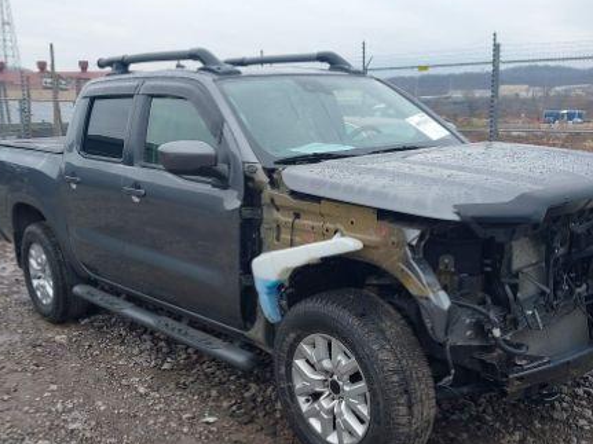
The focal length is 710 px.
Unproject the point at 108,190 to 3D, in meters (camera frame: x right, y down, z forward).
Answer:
(-1.24, -0.21, 4.78)

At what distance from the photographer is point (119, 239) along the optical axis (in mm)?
4783

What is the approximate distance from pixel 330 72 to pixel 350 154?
105cm

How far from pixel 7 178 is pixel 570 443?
4.81 meters

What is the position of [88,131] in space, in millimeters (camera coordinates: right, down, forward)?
(-1470, -641, 5164)

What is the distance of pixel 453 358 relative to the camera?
305 cm

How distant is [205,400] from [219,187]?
1.33 metres

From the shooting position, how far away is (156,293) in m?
4.61

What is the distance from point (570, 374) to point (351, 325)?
1.05 meters

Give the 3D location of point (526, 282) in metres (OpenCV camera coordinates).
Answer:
(1.09, 0.29, 3.34)

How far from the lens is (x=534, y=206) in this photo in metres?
2.81

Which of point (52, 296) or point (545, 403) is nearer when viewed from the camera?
point (545, 403)

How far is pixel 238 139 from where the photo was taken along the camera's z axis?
12.6 ft

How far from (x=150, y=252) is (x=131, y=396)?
2.94ft

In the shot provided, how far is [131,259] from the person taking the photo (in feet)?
15.4

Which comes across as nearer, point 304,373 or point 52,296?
point 304,373

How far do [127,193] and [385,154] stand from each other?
1.68 metres

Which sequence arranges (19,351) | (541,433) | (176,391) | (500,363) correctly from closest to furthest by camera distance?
(500,363) < (541,433) < (176,391) < (19,351)

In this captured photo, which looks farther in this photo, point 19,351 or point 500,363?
point 19,351

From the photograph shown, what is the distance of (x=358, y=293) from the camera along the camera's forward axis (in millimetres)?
3344

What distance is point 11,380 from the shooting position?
15.6 ft

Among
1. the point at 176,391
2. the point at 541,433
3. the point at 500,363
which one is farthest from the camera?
the point at 176,391

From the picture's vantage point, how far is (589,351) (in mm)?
3309
